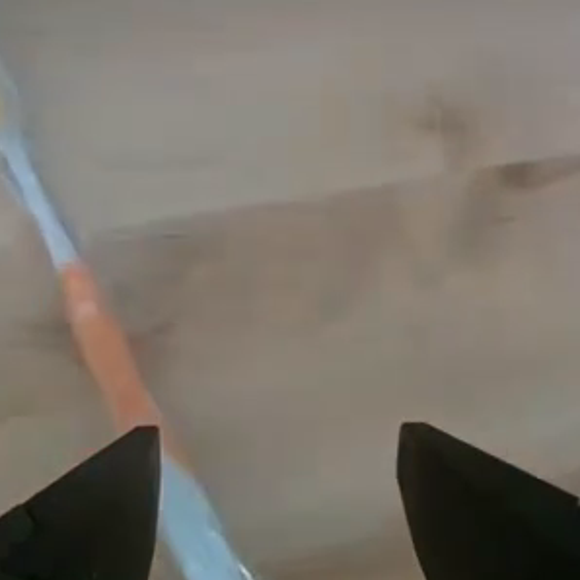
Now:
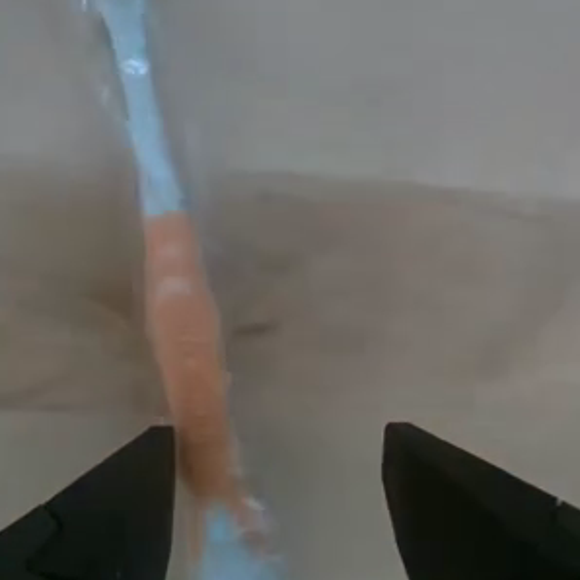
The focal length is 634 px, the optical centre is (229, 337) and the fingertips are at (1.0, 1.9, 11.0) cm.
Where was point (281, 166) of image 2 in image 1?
[142, 215]
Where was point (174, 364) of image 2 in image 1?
[98, 361]
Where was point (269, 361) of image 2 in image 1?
[178, 347]
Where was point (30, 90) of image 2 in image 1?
out of view
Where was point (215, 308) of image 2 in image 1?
[115, 317]
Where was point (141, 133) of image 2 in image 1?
[41, 216]
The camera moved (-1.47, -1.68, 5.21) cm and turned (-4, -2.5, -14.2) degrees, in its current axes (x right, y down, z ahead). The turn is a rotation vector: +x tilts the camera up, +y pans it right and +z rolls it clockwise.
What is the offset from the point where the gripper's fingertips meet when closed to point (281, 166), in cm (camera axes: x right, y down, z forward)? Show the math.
Same point in image 1: (142, 215)
Lens distortion: small
Corrected for the turn = (142, 215) rotated by (4, 2.5, 14.2) degrees = (207, 155)
Shift in x = 207 - 281 = -74 px
Pixels from centre = 207 - 229 = -22 px
Depth = (focal length * move right - pixels from centre * move ahead) / shift = (634 * (-1.47) - (-22) * 5.21) / (-74) = (-931.98 - (-114.62)) / (-74) = -817.36 / (-74) = 11.0 cm
Right of the camera = (x - centre x) * depth / focal length = (281 - 229) * 11.0 / 634 = 0.9 cm
Down from the camera = (y - centre y) * depth / focal length = (166 - 337) * 11.0 / 634 = -3.0 cm
Offset = (right, down, depth) - fingertips = (0.9, -3.0, 11.0) - (1.0, 1.9, 11.0) = (-0.1, -4.9, 0.0) cm
Between the fingers? no
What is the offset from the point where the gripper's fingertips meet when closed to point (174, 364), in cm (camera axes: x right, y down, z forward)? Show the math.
Same point in image 1: (98, 361)
Lens distortion: small
Corrected for the turn = (98, 361) rotated by (4, 2.5, 14.2) degrees = (130, 288)
Shift in y = 288 - 364 = -76 px
Pixels from centre = 288 - 337 = -49 px
Depth = (focal length * move down - pixels from centre * move ahead) / shift = (634 * (-1.68) - (-49) * 5.21) / (-76) = (-1065.12 - (-255.29)) / (-76) = -809.83 / (-76) = 10.7 cm
Right of the camera = (x - centre x) * depth / focal length = (174 - 229) * 10.7 / 634 = -0.9 cm
Down from the camera = (y - centre y) * depth / focal length = (364 - 337) * 10.7 / 634 = 0.5 cm
Offset = (right, down, depth) - fingertips = (-0.9, 0.5, 10.7) - (1.0, 1.9, 11.0) = (-1.9, -1.4, -0.3) cm
Between the fingers? maybe
